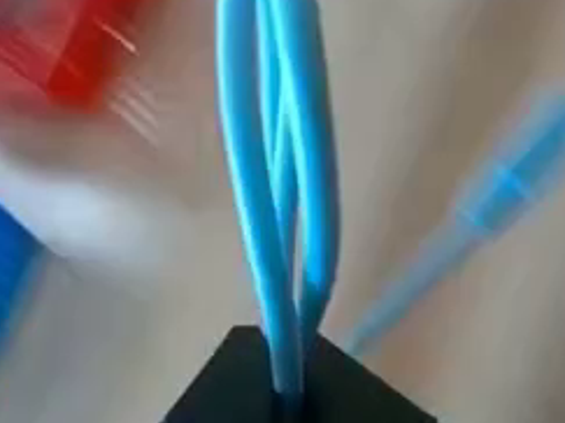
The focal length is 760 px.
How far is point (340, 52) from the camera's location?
284mm

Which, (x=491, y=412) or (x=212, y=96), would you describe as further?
(x=212, y=96)

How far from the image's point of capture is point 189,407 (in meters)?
0.076

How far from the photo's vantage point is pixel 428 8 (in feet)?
0.897

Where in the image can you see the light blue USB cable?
[280, 119]

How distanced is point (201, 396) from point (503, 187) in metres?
0.173

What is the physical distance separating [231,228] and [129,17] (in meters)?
0.136

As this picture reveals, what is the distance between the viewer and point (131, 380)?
0.266m

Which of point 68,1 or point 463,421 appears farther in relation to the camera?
point 68,1

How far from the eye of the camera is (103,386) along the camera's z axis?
27.1 centimetres

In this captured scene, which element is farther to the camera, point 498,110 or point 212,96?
point 212,96

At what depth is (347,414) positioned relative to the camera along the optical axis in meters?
0.076

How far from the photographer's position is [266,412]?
78 mm

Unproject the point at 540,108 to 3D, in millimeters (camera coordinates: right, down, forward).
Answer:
(77, -31, 238)

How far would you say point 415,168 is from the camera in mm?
250

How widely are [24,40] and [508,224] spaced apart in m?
0.232

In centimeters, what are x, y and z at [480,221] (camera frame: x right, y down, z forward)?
(5.8, 0.3, 23.2)
